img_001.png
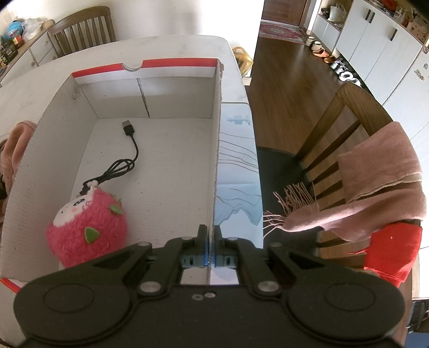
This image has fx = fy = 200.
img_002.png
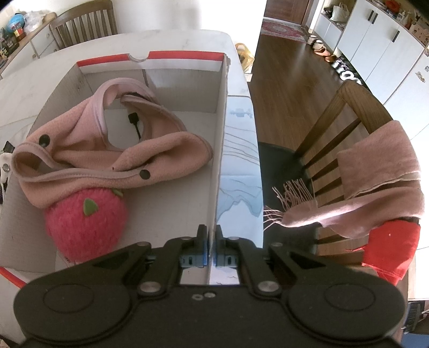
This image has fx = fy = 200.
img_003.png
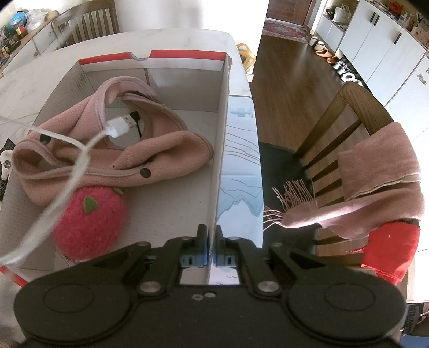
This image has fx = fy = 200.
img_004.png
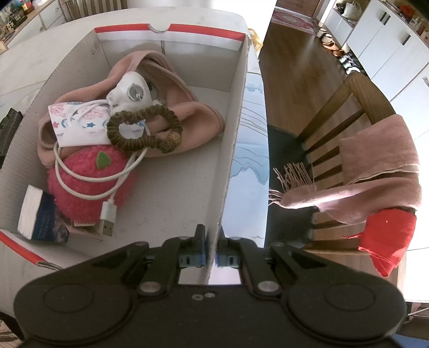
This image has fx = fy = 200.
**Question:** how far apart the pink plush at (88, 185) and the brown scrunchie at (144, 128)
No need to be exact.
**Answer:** 8 cm.

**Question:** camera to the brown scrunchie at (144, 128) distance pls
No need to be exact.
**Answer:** 19 cm.

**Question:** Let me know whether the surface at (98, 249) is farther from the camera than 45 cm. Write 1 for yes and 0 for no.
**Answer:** 0

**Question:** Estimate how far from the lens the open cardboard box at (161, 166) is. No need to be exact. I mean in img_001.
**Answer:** 26 cm.

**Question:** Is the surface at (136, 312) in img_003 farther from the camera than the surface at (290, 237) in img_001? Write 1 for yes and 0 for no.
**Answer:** 0

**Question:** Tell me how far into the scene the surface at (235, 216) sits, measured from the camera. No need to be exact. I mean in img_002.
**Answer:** 23 cm.

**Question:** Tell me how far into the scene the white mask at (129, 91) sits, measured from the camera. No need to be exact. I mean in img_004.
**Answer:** 17 cm.

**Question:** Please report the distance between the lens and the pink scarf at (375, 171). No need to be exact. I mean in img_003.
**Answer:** 32 cm.

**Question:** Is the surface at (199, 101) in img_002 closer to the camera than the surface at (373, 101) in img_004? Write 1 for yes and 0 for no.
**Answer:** 1

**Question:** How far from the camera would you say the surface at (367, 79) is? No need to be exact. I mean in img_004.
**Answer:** 32 cm.

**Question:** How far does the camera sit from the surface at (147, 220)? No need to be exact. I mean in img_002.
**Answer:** 22 cm.

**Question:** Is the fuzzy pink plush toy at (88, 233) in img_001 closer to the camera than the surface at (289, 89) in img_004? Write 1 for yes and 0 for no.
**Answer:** 1

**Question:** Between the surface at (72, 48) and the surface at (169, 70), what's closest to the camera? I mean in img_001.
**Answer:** The surface at (169, 70).

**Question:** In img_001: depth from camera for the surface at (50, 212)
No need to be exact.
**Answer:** 19 cm.

